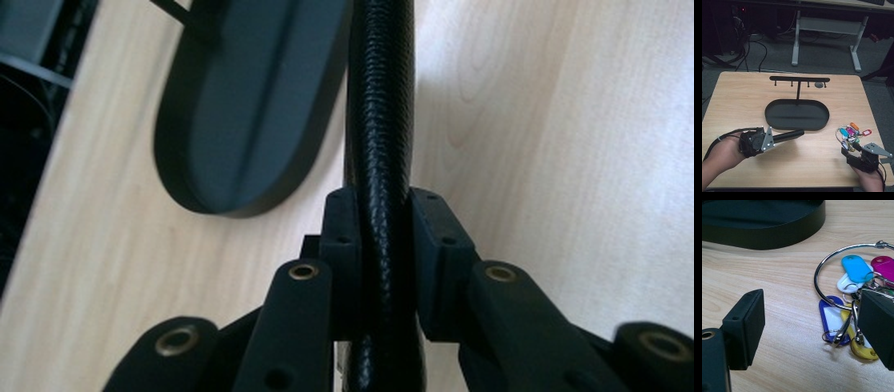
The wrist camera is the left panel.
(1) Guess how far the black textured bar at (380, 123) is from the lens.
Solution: 11.1 cm
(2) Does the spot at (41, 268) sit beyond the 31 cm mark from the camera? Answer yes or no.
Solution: yes
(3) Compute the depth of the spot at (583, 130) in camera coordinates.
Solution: 19.6 cm
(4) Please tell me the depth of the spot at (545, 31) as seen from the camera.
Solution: 21.2 cm
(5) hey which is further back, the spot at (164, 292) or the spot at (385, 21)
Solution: the spot at (164, 292)
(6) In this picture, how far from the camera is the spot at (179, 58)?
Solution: 30.6 cm
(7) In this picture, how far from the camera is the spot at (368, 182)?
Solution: 10.5 cm
